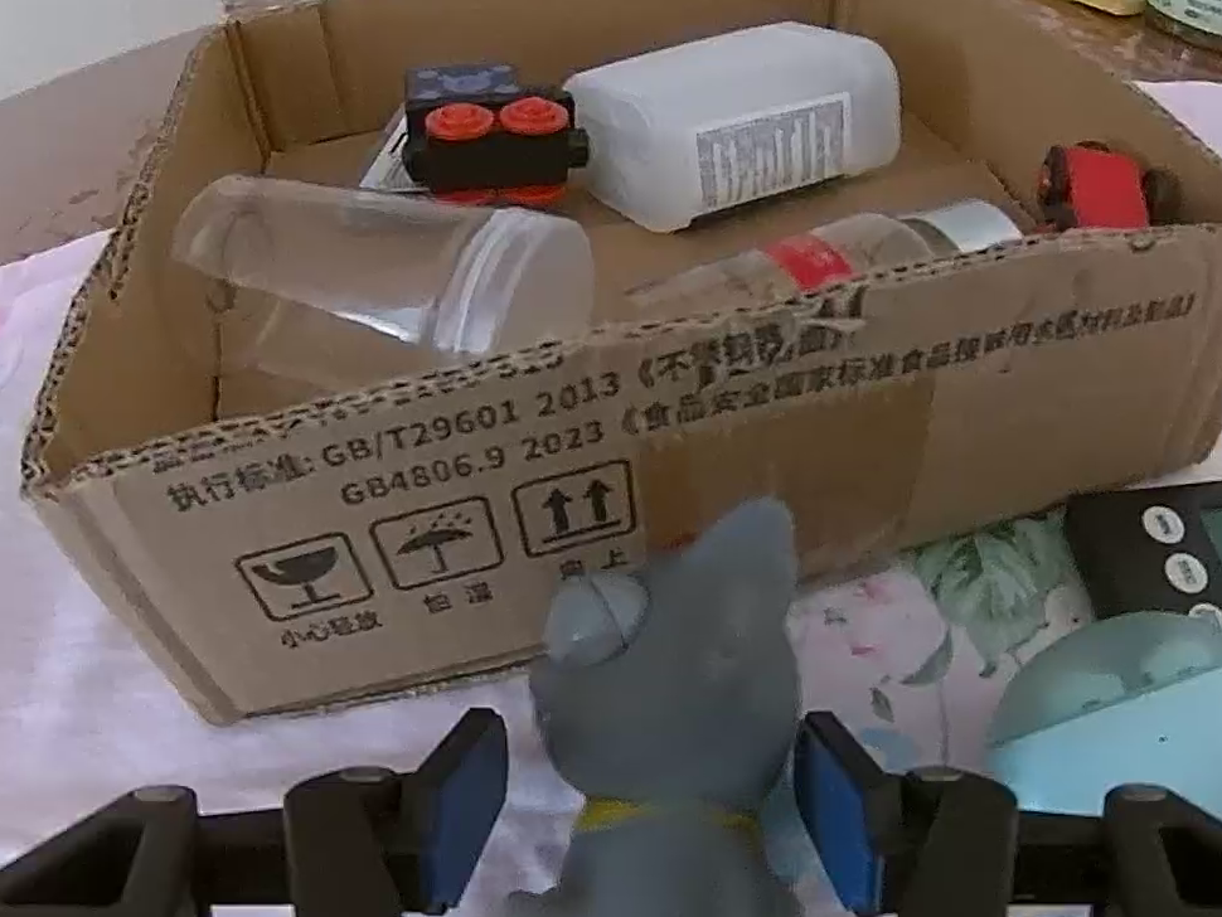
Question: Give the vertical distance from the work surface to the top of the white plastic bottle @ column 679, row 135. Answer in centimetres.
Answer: Around 5.9 cm.

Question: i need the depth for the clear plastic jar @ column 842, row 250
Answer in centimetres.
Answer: Around 18.0 cm.

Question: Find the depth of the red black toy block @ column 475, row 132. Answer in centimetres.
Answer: Around 24.1 cm.

